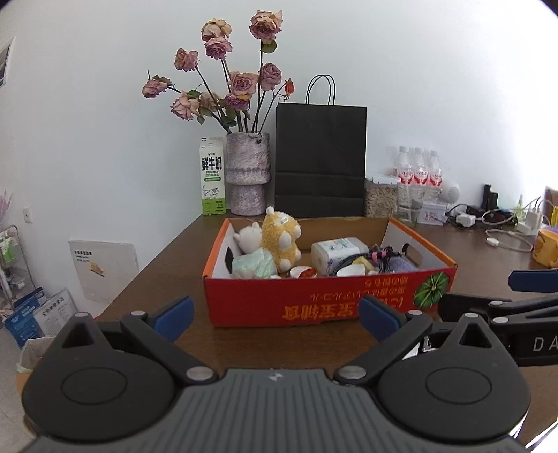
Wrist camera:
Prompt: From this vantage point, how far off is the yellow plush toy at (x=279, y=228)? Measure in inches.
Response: 15.1

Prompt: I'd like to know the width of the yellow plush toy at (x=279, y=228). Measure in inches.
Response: 2.0

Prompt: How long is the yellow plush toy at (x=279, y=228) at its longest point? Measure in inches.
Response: 3.7

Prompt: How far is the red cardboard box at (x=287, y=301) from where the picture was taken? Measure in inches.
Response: 11.3

